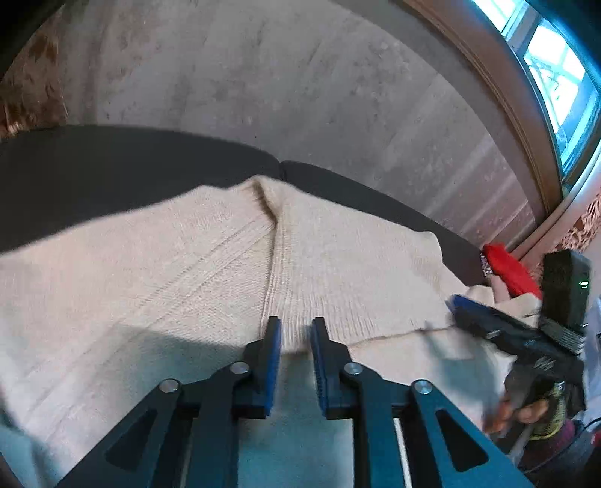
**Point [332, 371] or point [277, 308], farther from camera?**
point [277, 308]

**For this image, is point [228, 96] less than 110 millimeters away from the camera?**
Nope

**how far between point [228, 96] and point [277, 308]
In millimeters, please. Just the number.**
294

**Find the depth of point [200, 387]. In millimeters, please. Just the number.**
70

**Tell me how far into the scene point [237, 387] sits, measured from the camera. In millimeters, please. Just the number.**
72

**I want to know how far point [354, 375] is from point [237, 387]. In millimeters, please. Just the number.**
42

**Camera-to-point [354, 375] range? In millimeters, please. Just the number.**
74

